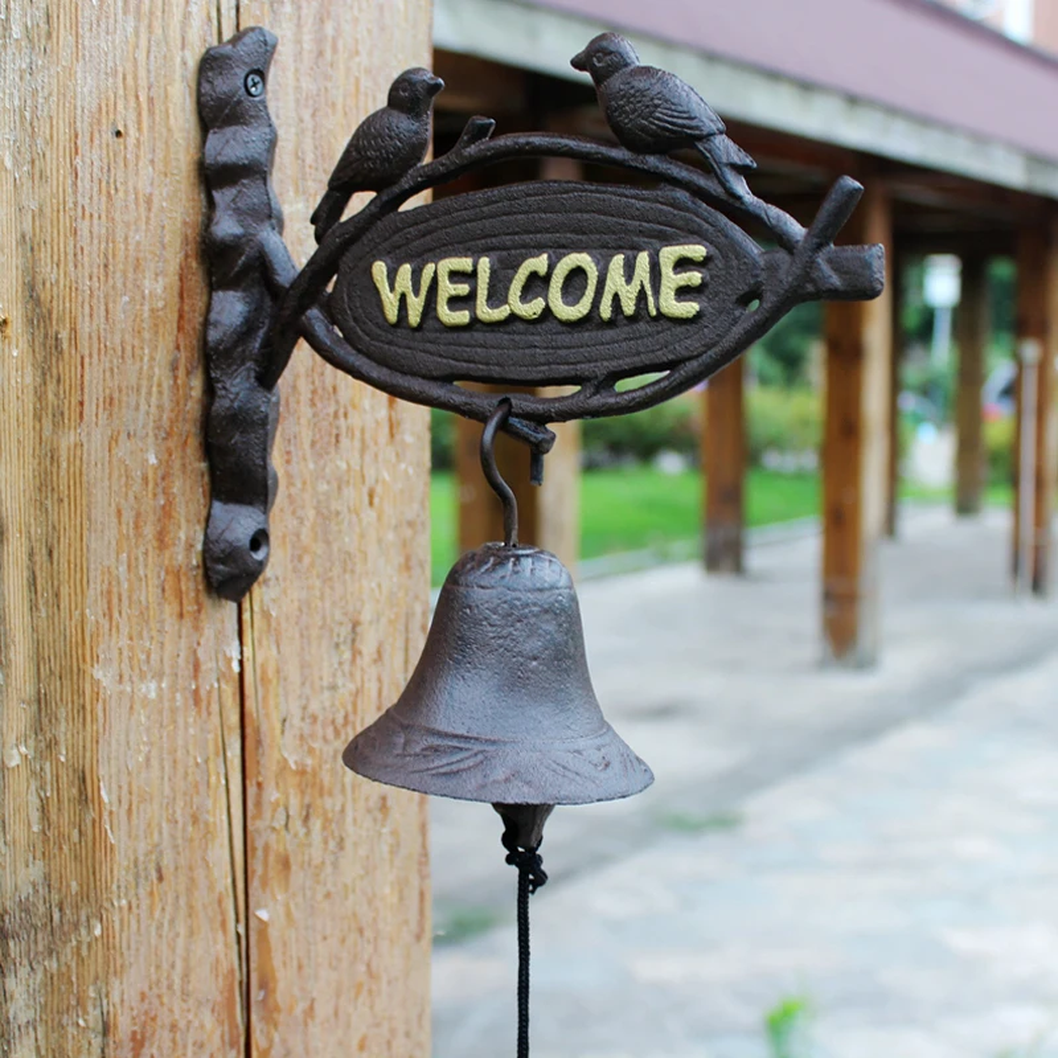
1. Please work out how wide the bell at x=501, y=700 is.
approximately 104 mm
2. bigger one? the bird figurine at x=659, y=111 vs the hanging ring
the bird figurine
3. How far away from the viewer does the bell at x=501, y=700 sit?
approximately 711 mm
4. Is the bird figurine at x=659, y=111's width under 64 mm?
yes
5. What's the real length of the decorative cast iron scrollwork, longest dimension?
approximately 215 mm
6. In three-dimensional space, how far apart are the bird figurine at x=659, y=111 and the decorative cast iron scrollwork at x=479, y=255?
approximately 80 mm
